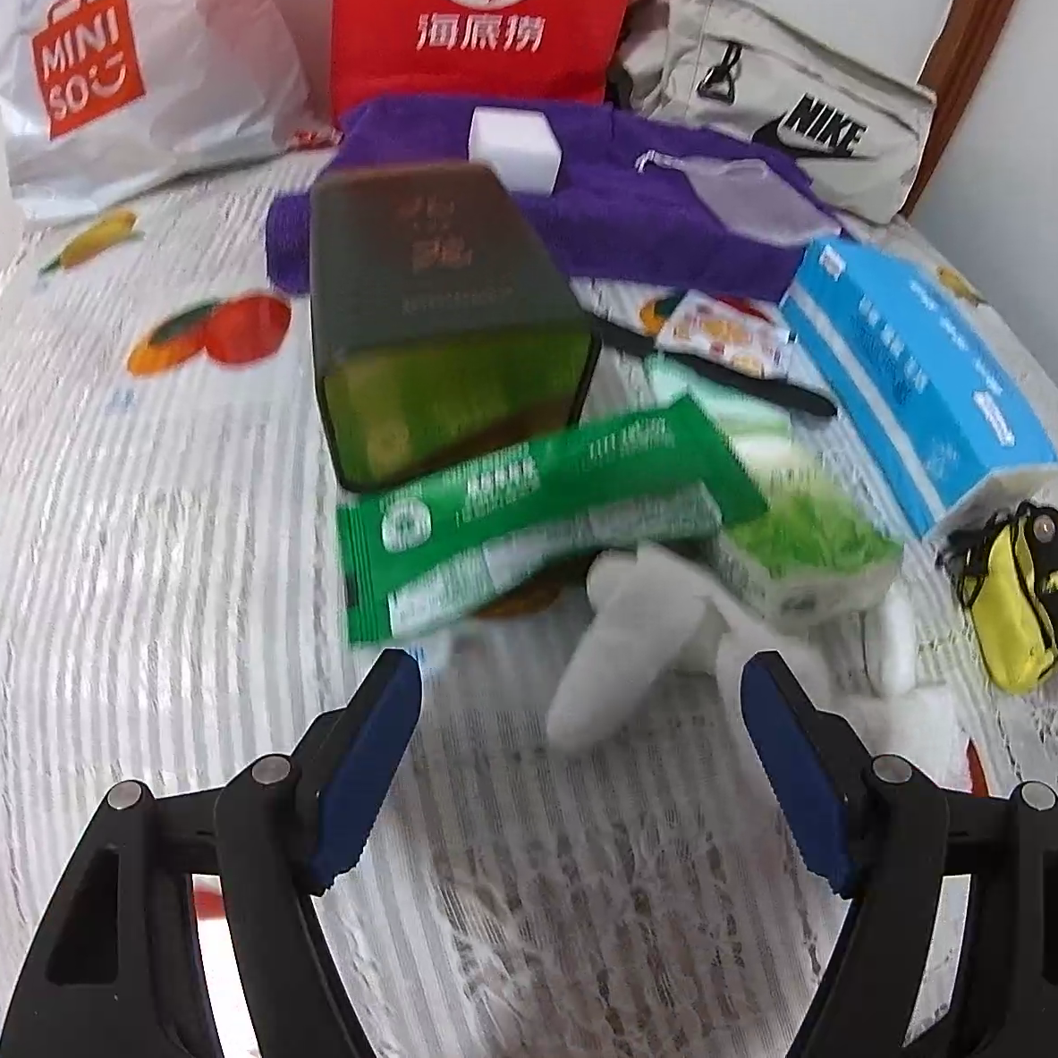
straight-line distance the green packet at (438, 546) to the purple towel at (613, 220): 18 centimeters.
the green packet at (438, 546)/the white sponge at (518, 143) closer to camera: The green packet.
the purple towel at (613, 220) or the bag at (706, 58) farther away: The bag.
